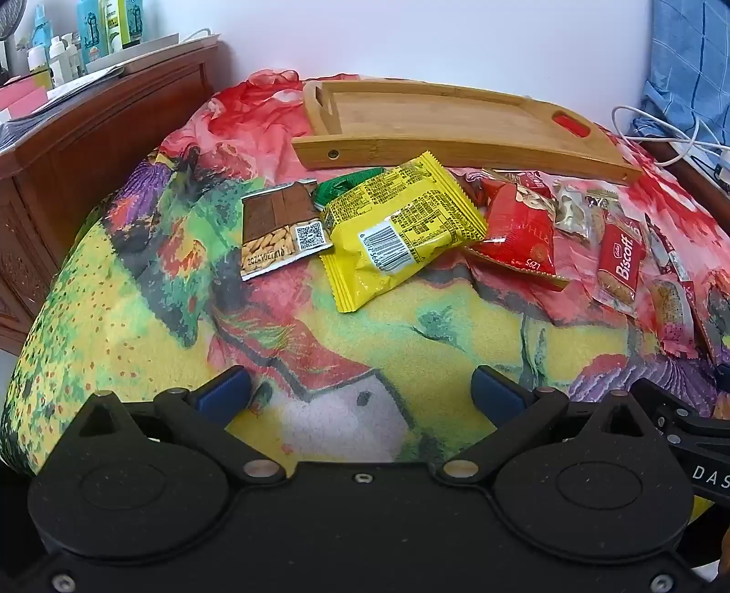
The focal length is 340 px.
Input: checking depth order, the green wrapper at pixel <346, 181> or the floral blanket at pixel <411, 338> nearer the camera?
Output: floral blanket
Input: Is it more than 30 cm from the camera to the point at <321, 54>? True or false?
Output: true
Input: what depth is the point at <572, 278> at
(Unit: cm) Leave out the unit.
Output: 18.5
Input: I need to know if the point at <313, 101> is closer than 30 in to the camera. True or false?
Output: true
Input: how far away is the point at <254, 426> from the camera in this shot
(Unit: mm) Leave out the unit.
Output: 133
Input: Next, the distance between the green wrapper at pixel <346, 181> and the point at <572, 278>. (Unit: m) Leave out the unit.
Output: 0.156
